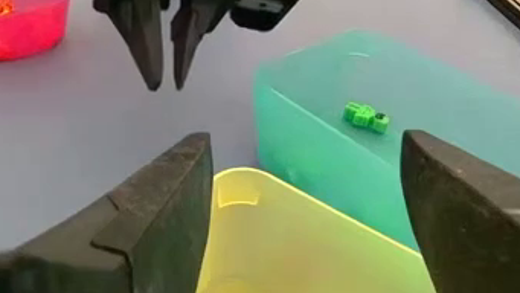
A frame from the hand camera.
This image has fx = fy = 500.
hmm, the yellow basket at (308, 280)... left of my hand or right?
right
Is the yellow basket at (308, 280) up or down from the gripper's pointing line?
down
